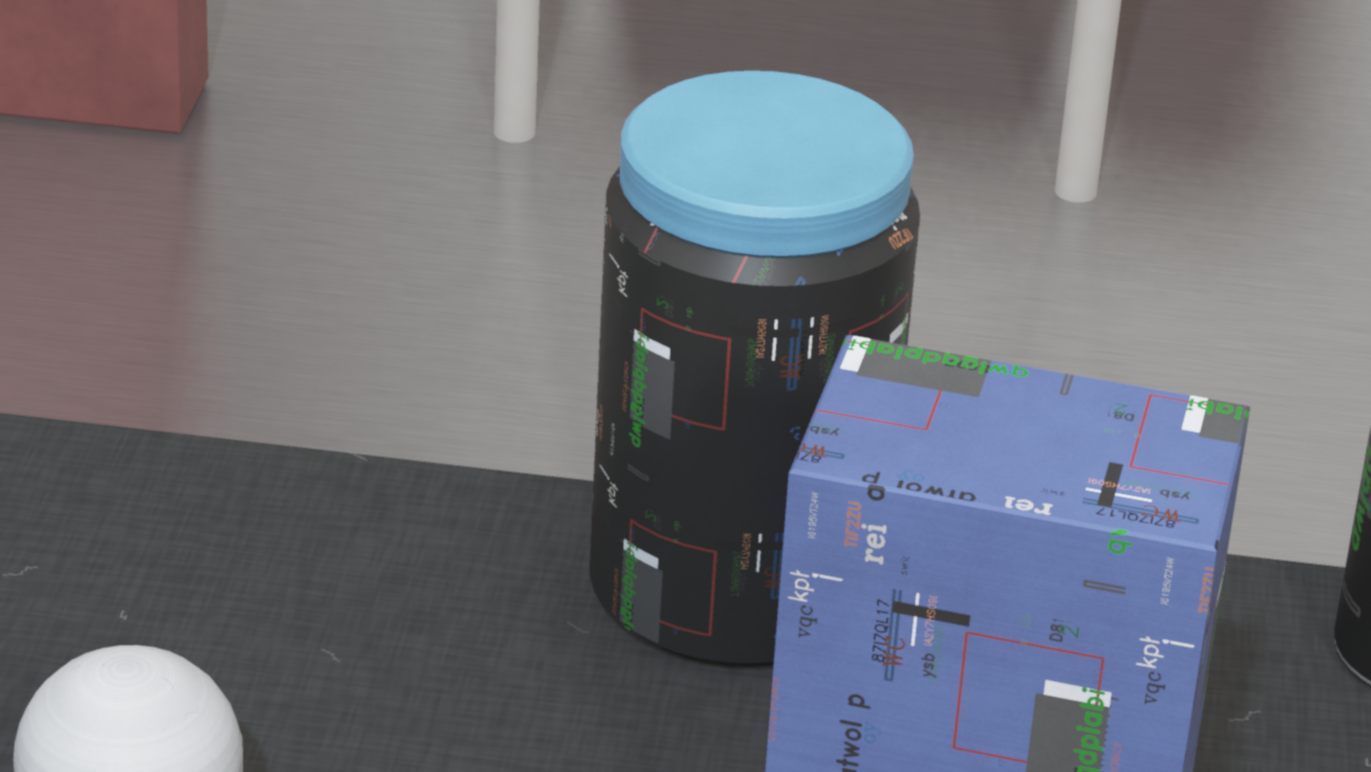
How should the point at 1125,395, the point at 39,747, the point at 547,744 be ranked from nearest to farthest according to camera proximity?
the point at 1125,395, the point at 39,747, the point at 547,744

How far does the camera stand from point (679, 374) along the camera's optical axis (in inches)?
38.13

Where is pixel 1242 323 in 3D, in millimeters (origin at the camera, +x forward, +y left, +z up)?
(2363, -353, 39)

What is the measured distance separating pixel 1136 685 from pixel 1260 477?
4.671ft

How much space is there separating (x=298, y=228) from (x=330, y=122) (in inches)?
5.57

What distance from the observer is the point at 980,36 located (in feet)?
8.776

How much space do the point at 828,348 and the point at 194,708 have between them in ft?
0.614

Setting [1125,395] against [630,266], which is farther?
[630,266]

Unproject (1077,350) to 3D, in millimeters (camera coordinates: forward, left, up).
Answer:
(2327, -245, 22)

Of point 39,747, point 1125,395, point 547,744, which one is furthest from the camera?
point 547,744

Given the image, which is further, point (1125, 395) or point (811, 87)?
point (811, 87)

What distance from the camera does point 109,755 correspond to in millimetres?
902

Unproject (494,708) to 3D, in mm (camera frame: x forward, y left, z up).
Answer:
(1000, 51, -87)

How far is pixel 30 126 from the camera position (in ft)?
8.193

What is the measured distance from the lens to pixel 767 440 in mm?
973

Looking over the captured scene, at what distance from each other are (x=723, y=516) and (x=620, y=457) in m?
0.034

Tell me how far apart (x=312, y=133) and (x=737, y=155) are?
5.159 feet

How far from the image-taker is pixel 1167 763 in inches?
32.44

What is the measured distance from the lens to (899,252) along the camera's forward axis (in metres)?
0.965

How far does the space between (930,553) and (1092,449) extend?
44 millimetres

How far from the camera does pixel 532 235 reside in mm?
2411

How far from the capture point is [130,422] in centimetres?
220.7

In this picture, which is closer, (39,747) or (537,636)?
(39,747)
